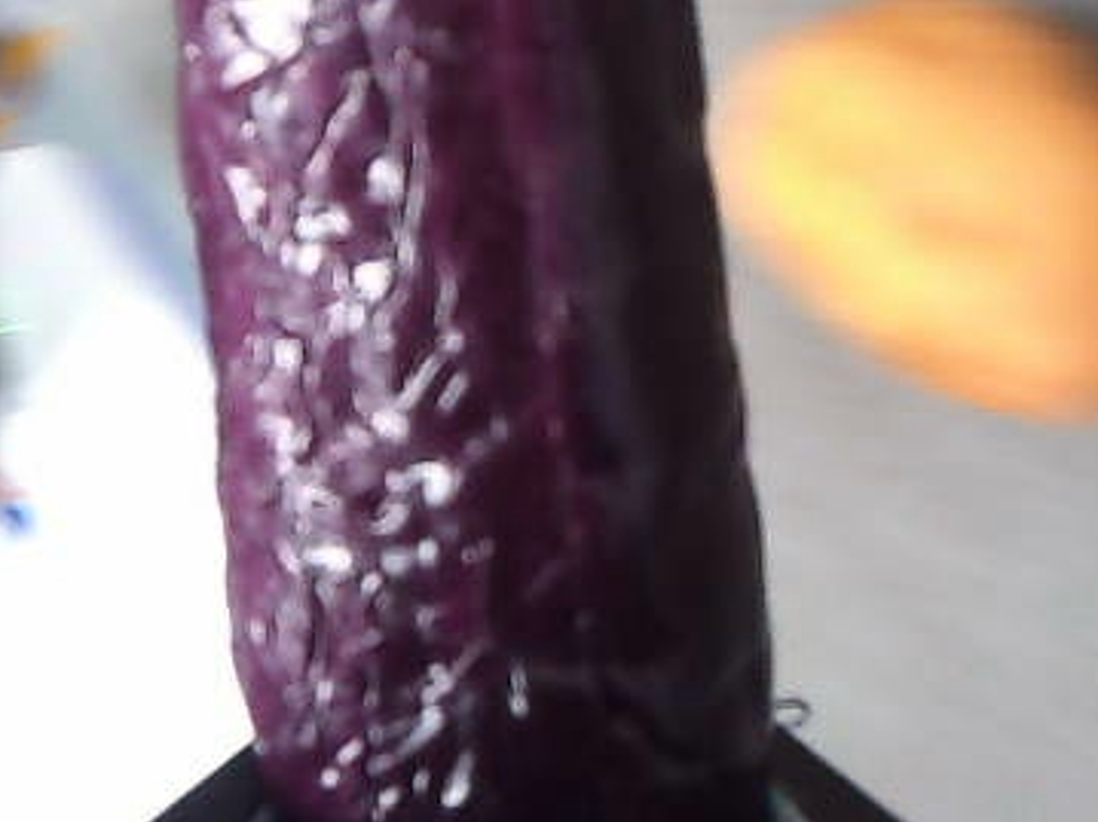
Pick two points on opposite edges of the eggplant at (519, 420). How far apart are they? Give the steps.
Physical span ≈ 3.8 cm
Endpoints: (222, 451), (742, 397)
Span in the image = √((742 − 222)² + (451 − 397)²) = 523 px
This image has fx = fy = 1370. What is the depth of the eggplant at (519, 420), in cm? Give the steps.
Depth = focal length × physical span / span in the image = 1370 × 3.8 / 523 = 10.0 cm
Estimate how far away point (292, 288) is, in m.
0.093
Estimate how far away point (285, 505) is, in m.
0.097
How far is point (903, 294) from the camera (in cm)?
24.2
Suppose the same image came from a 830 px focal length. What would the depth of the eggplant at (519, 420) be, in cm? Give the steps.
Depth = focal length × physical span / span in the image = 830 × 3.8 / 523 = 6.0 cm
